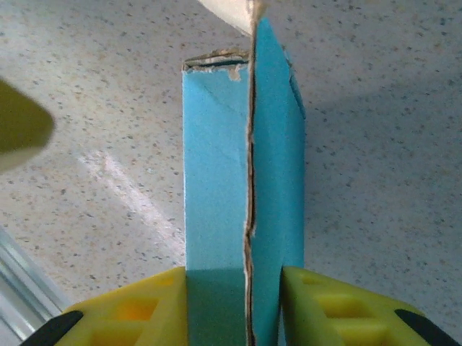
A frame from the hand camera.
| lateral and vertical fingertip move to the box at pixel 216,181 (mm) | left by 5; up by 38 |
